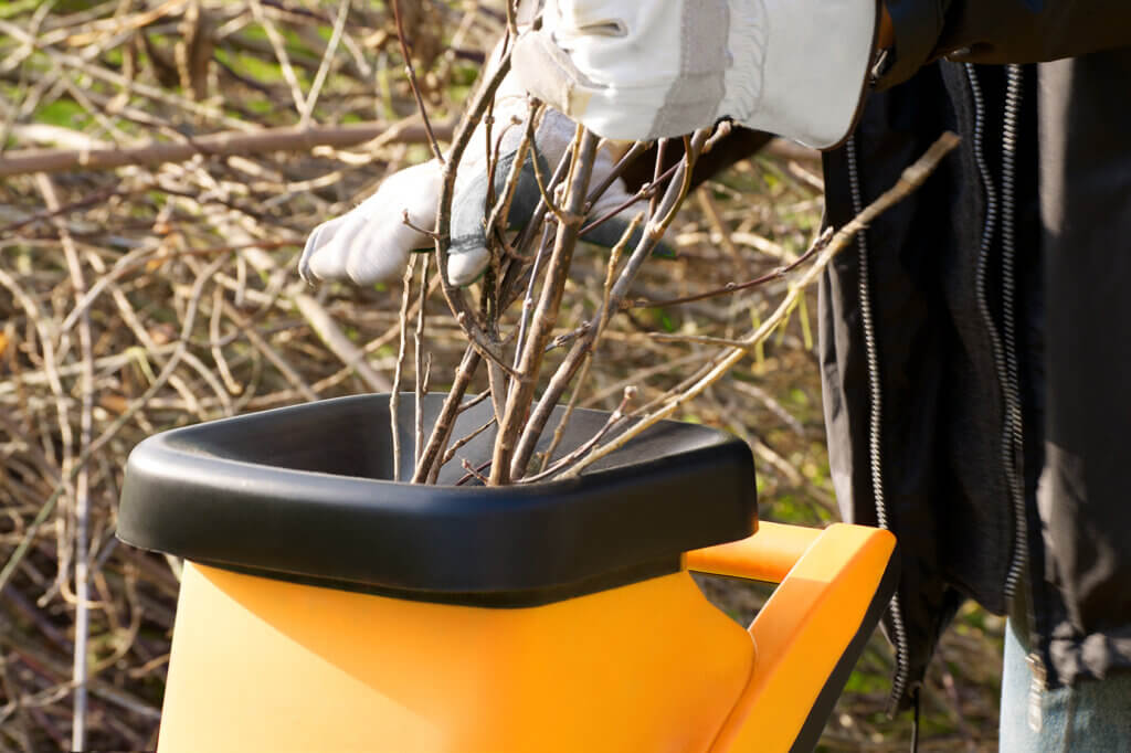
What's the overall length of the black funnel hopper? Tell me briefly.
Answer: I'd say 33.5 cm.
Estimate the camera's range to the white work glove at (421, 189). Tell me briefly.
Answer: Somewhere near 108.1 cm.
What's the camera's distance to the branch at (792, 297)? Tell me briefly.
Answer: Maybe 93.9 cm.
